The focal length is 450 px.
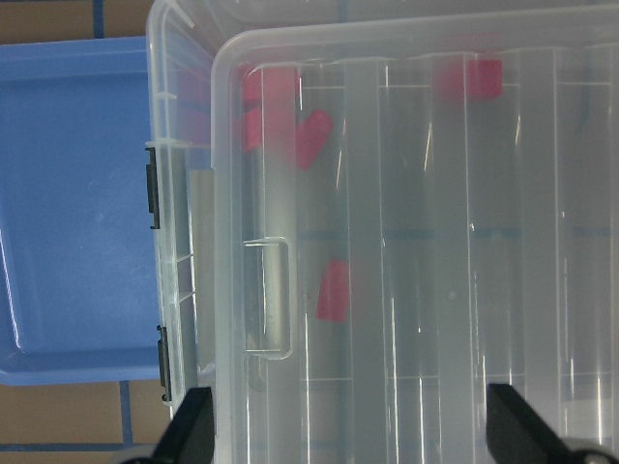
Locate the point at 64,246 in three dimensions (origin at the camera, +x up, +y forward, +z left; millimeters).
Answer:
(-13, 461, 255)

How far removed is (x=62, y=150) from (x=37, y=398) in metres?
0.271

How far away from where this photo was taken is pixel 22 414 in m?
0.489

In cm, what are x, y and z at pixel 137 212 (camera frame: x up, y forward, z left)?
(2.2, 45.6, 17.7)

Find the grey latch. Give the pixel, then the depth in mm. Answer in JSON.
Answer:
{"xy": [153, 198], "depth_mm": 295}

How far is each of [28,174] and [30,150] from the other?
0.080 feet

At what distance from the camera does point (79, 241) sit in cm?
46.0

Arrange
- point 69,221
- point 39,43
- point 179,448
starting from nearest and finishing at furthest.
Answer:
point 179,448 < point 39,43 < point 69,221

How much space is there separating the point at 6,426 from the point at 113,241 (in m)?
0.247

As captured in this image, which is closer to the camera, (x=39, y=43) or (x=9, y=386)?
(x=39, y=43)

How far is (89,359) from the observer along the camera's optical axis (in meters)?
0.473

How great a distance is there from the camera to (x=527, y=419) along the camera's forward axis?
0.393 feet

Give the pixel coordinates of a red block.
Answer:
(334, 291)

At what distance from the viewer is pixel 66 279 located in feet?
1.530

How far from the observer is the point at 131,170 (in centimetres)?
45.0

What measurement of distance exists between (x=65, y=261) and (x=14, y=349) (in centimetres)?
11.2

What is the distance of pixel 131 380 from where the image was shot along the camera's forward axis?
48.3 centimetres

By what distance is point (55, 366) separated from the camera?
46.7 cm

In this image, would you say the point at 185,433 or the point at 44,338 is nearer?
the point at 185,433
